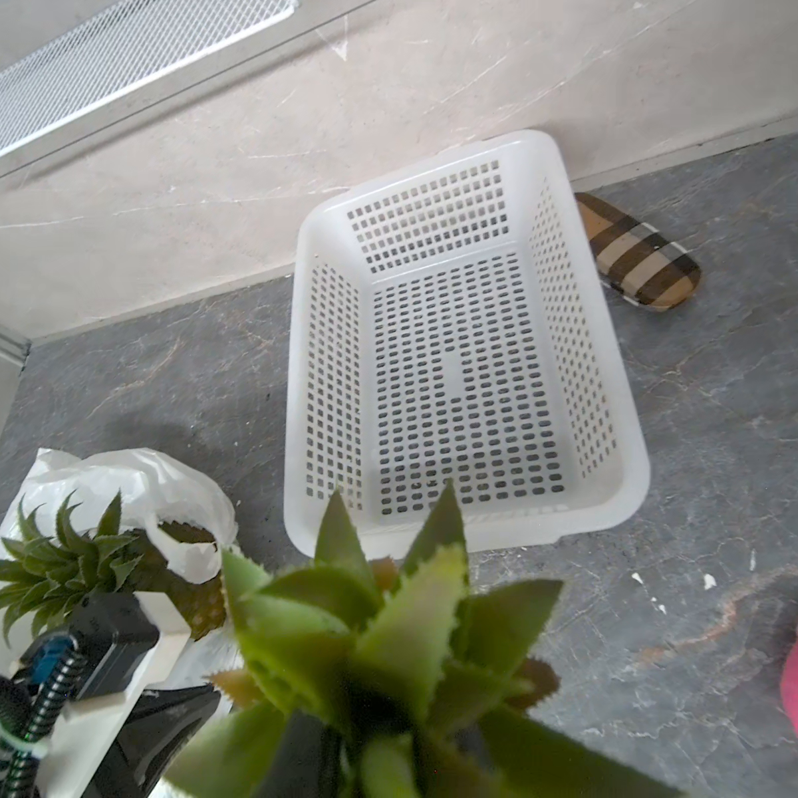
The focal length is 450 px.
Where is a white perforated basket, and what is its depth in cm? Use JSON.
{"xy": [456, 361], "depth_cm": 46.8}
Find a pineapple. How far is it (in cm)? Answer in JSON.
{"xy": [57, 569], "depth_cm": 33.5}
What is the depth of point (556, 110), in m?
0.459
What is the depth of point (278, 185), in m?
0.534
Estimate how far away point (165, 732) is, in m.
0.249
